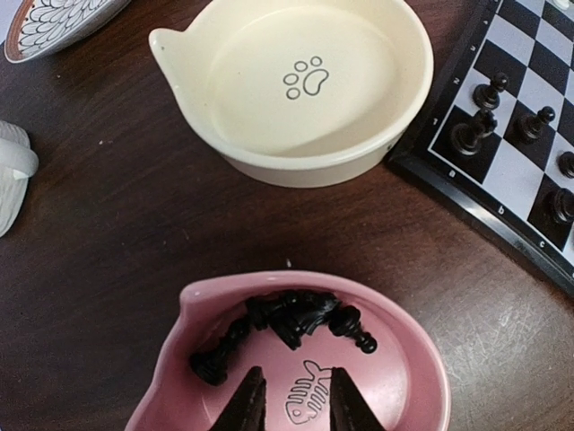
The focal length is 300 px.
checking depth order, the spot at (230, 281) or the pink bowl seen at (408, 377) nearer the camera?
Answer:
Closer: the spot at (230, 281)
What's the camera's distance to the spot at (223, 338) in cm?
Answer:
Roughly 13.3 centimetres.
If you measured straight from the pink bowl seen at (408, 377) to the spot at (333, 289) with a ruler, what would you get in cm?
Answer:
Best guess: 6.3 centimetres.
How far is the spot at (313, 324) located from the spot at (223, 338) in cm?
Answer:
~4.3 centimetres
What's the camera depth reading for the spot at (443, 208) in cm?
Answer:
I'd say 14.5 centimetres.
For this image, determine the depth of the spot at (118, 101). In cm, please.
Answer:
It's about 17.6 centimetres away.
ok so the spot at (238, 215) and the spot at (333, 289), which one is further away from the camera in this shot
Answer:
Farther: the spot at (238, 215)
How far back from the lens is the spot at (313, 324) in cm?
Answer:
12.8 centimetres.
